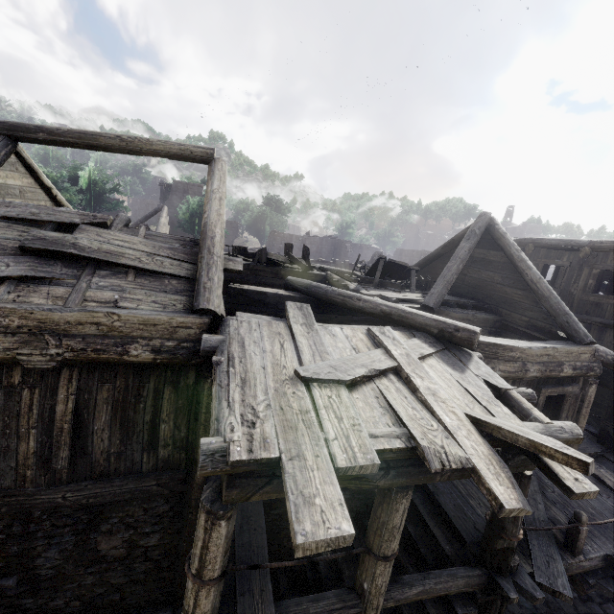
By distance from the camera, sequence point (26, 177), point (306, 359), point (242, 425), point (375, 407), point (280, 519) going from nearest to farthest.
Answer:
point (242, 425), point (375, 407), point (306, 359), point (280, 519), point (26, 177)

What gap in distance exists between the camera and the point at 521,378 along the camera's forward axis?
7250 mm

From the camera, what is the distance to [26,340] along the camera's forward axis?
13.9 feet

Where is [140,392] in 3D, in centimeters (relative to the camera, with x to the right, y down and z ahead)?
(-269, 139, 496)

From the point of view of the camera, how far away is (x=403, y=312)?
642cm

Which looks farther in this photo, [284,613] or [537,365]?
[537,365]

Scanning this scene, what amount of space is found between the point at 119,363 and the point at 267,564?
342 cm

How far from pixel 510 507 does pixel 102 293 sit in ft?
19.4

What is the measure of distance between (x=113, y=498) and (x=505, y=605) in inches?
266

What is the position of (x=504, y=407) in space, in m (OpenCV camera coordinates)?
(2.90, 1.47, 4.52)

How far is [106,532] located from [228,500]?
392cm

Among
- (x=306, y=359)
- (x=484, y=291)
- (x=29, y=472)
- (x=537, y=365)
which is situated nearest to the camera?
(x=306, y=359)

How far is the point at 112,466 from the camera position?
5.12m

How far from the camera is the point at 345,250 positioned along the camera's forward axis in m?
45.6

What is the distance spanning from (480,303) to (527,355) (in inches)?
131

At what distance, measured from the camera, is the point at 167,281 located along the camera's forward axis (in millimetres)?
5418

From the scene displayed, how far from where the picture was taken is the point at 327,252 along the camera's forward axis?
160 ft

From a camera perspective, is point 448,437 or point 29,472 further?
point 29,472

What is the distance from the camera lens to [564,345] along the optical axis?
751 centimetres

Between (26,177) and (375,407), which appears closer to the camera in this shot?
(375,407)

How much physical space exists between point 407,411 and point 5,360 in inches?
216

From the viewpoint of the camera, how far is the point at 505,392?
16.3ft

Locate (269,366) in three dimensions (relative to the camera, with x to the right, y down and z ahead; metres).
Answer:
(-0.51, 0.80, 4.11)
